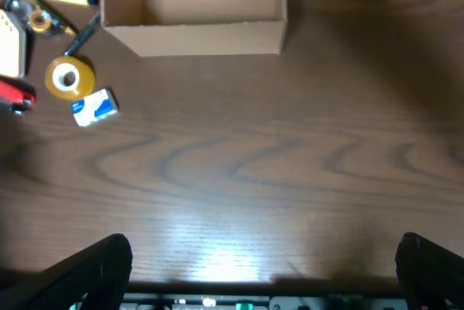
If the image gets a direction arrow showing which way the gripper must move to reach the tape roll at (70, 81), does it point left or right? left
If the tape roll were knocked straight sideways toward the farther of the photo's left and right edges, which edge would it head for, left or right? right
